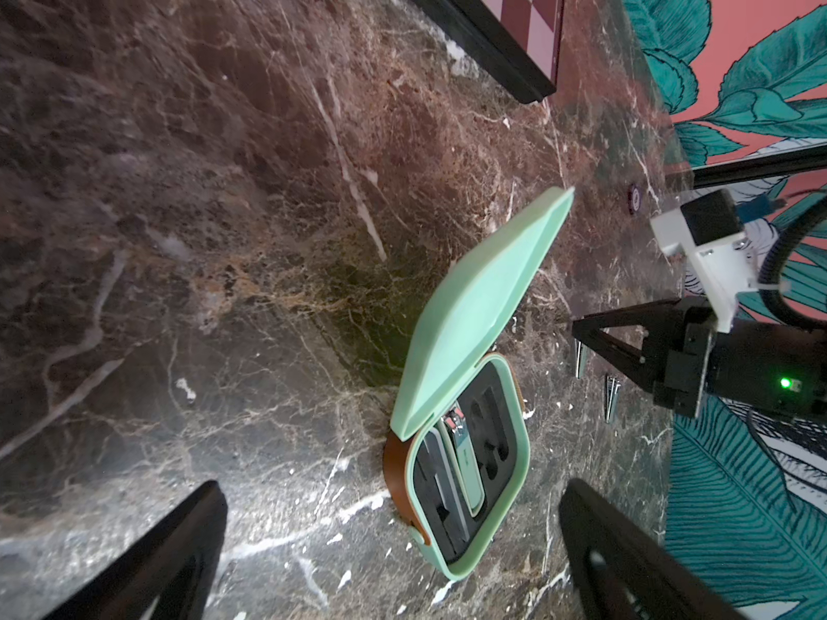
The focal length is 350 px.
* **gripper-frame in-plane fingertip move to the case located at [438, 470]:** 2.7 cm to the right / 8.2 cm down
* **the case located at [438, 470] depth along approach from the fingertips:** 7.4 cm
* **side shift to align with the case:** 2.7 cm to the right
